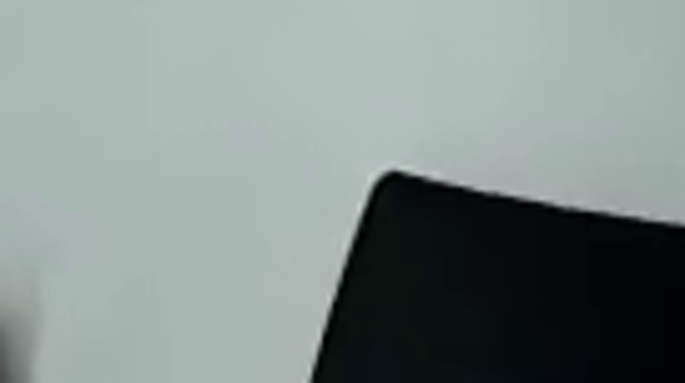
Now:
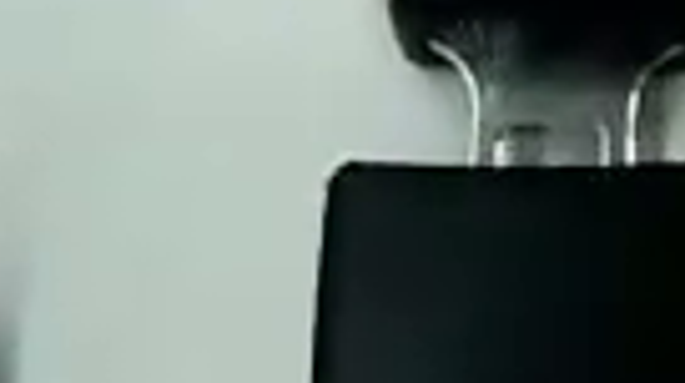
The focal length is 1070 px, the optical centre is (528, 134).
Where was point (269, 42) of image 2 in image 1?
[254, 66]
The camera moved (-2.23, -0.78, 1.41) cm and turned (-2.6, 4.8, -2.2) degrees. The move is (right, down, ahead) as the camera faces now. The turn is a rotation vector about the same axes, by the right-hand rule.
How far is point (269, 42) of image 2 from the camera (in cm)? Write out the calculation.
Same point in image 1: (254, 66)
Lens distortion: small
With the camera's turn undone = (254, 66) rotated by (2.6, -4.8, 2.2) degrees = (159, 2)
Parallax in x = 159 - 269 = -110 px
Pixels from centre = 159 - 528 = -369 px
Depth = (focal length × move right - pixels from centre × move ahead) / parallax = (1070 × (-2.23) - (-369) × 1.41) / (-110) = (-2386.1 - (-520.29)) / (-110) = -1865.81 / (-110) = 17.0 cm
